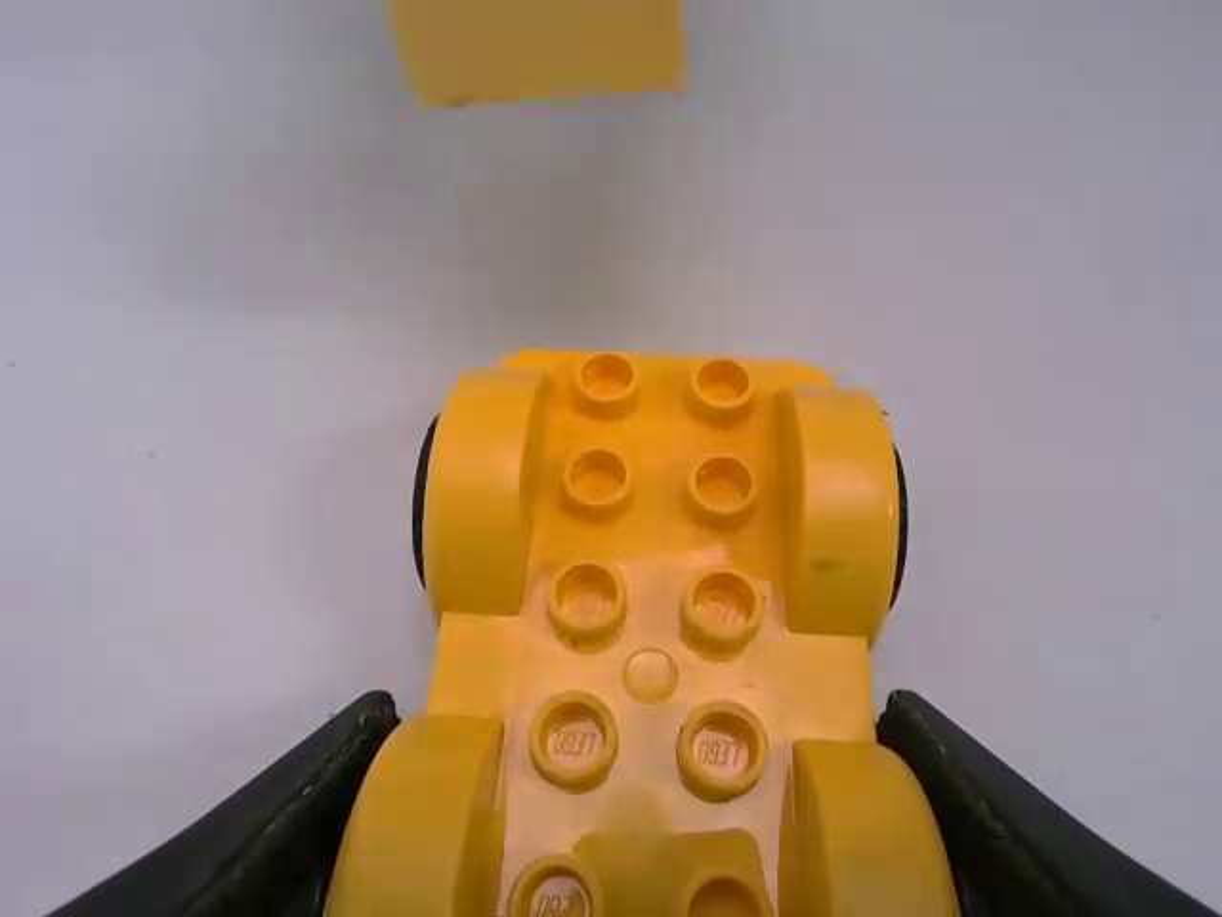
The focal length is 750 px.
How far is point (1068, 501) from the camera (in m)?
0.122
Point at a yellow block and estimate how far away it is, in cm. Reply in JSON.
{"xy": [468, 48], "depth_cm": 8.9}
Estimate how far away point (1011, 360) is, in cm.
13.6
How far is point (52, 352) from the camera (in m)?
0.134
